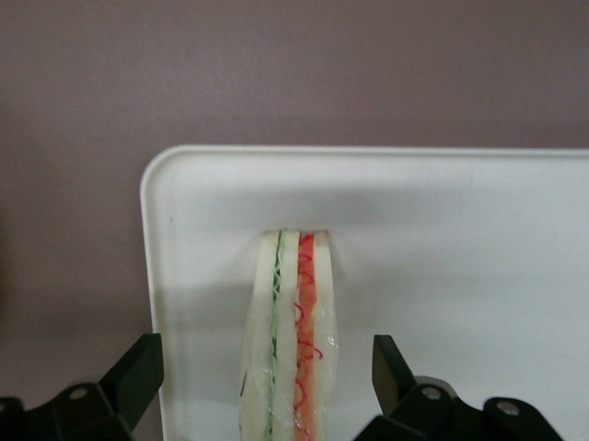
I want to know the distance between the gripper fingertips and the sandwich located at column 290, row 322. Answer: 0.05 metres
